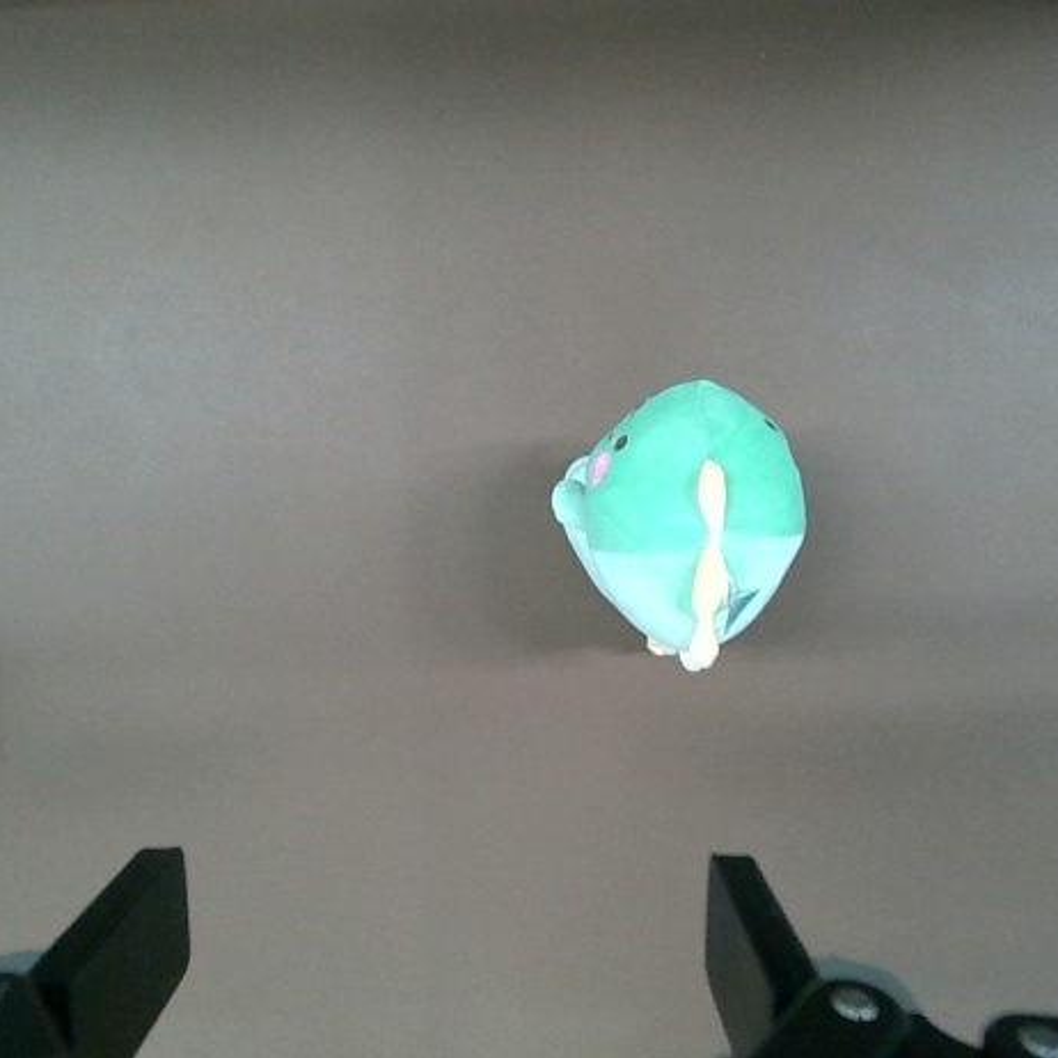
Edge to edge, how wide is the plush dinosaur, in cm?
Roughly 11 cm.
